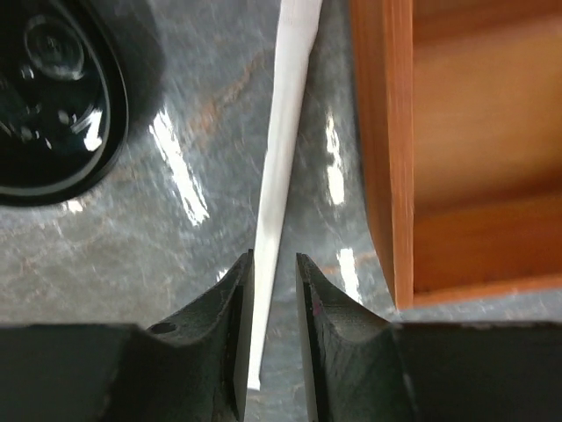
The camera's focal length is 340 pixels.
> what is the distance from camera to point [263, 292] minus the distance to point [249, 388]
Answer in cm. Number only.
-5.5
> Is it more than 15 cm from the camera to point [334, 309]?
Nope
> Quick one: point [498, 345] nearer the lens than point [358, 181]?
Yep
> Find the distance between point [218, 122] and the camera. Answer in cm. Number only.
13.9
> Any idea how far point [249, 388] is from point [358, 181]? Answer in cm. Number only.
18.0
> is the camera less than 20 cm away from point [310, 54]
Yep
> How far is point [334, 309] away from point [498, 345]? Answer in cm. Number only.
5.4
